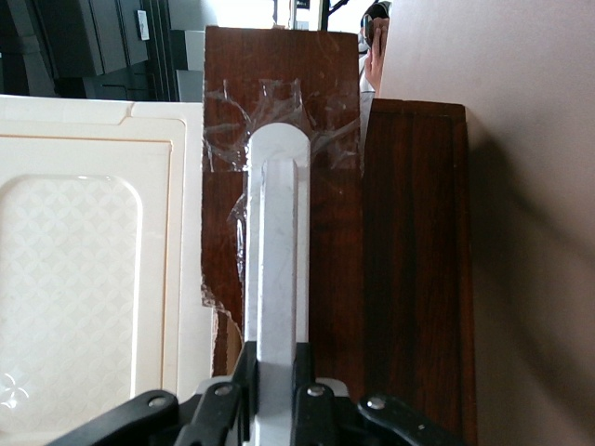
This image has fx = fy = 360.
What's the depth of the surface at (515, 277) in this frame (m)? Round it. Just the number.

0.25

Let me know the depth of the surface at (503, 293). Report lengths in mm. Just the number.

263

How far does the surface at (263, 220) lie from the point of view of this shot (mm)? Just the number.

137

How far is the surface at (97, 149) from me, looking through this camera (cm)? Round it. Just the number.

30

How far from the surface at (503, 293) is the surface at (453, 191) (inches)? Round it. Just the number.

4

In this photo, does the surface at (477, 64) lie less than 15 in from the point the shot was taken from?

Yep

